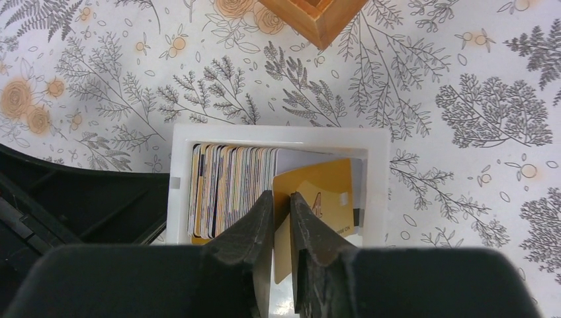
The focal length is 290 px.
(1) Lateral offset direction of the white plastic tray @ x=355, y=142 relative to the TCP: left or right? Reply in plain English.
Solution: Aligning the TCP with the white plastic tray @ x=355, y=142 requires a shift to the right.
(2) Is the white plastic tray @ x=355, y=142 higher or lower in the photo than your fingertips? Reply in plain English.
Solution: The white plastic tray @ x=355, y=142 is higher in the photo.
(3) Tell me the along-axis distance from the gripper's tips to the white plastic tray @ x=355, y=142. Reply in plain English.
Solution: The gripper's remaining advance to be level with the white plastic tray @ x=355, y=142 is 0.016 meters.
